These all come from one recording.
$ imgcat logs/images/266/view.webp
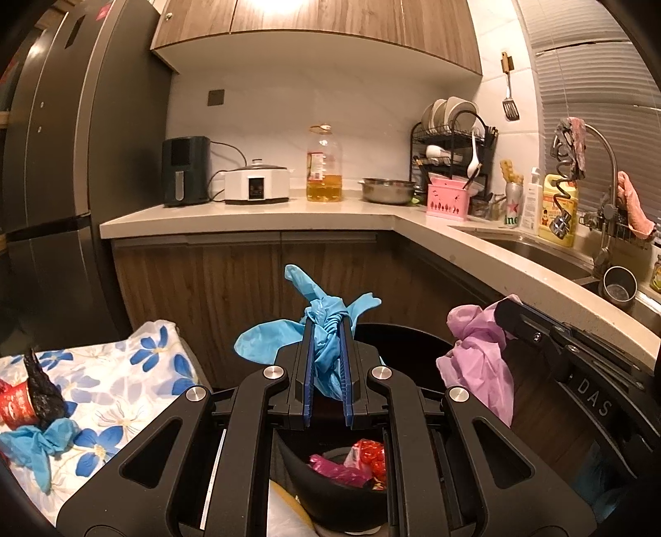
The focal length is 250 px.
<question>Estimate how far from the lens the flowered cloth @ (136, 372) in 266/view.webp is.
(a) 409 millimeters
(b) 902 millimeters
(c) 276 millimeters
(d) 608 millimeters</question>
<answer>c</answer>
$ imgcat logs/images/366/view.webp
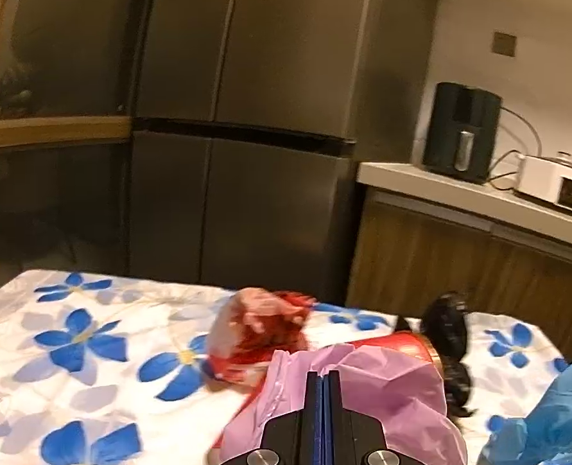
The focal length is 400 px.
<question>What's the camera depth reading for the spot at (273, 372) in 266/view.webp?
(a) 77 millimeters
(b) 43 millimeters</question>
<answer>a</answer>
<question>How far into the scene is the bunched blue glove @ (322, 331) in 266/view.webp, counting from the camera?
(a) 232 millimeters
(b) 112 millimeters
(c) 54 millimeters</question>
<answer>b</answer>
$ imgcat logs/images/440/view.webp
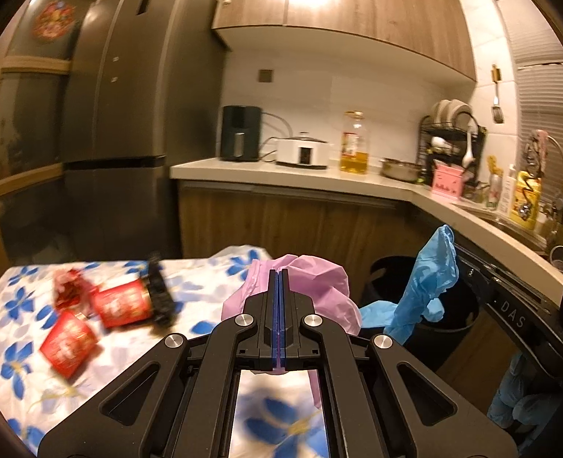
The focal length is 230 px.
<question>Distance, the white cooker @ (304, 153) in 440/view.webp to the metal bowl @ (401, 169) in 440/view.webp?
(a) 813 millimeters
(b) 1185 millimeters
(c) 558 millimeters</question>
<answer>c</answer>
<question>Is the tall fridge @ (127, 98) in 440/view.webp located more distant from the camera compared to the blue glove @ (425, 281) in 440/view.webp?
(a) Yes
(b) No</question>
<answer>a</answer>
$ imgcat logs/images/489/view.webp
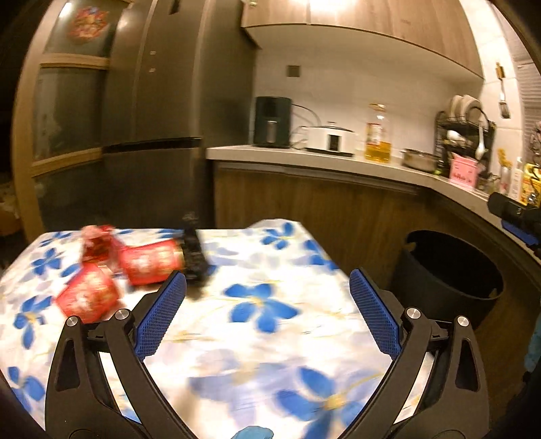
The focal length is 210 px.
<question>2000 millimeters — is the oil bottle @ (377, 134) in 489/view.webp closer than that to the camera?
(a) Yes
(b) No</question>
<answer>a</answer>
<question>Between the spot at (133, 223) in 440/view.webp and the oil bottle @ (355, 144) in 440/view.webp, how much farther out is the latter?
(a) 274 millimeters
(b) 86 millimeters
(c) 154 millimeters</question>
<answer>a</answer>
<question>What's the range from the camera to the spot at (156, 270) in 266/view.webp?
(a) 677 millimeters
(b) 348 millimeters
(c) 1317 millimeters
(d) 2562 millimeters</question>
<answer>a</answer>
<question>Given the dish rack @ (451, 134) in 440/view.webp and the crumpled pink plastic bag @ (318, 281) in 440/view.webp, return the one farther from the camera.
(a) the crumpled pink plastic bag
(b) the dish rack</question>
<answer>b</answer>
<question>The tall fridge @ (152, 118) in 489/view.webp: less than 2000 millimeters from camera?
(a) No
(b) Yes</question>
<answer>b</answer>
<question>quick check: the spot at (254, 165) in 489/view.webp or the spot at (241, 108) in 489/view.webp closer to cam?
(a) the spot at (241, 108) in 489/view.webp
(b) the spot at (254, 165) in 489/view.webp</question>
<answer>b</answer>
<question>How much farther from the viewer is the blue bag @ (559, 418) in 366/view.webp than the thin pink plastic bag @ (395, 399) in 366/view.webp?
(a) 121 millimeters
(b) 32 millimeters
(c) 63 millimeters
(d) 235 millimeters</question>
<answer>b</answer>
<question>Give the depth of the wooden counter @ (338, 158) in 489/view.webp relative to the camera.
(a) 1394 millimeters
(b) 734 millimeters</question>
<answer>b</answer>
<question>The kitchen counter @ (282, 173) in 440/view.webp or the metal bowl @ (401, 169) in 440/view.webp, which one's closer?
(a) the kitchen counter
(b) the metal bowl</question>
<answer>a</answer>
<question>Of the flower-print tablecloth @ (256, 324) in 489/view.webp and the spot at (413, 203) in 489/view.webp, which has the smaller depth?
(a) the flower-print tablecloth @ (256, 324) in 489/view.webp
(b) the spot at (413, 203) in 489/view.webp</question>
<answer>a</answer>
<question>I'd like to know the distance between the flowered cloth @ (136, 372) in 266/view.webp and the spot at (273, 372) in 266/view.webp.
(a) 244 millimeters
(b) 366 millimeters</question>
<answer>b</answer>
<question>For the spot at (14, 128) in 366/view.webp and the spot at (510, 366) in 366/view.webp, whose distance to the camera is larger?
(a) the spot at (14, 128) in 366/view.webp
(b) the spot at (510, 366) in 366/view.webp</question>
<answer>a</answer>
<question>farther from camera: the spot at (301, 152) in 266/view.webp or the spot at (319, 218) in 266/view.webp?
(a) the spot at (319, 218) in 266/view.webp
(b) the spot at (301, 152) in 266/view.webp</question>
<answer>b</answer>
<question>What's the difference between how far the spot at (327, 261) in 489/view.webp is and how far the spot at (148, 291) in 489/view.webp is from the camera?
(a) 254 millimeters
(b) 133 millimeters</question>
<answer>b</answer>
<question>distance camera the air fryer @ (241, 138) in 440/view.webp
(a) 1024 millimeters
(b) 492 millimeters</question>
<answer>a</answer>
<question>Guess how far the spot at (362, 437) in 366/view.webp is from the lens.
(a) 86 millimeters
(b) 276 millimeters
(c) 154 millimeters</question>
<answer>a</answer>
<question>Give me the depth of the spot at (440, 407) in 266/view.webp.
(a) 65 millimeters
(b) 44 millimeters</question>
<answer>a</answer>
